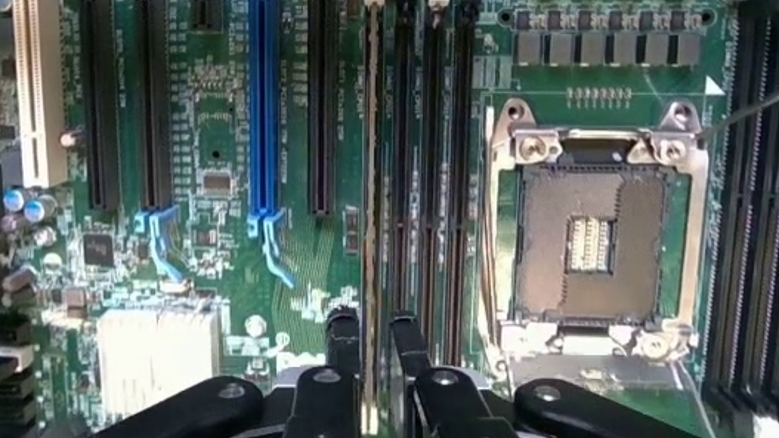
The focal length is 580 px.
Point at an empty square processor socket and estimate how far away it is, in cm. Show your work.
Location: (589, 244)
Edge pixels: (586, 323), (594, 166)
Size in the image = √((594 − 586)² + (323 − 166)²) = 157 px
Actual size ≈ 5.7 cm
Distance from the camera = focal length × actual size / size in the image = 580 × 5.7 / 157 = 21.1 cm
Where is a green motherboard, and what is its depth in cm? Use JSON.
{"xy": [222, 95], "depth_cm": 21.2}
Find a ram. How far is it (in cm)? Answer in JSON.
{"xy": [371, 184], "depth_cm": 20.7}
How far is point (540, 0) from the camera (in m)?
0.197
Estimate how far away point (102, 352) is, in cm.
21.7
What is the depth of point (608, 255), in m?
0.205
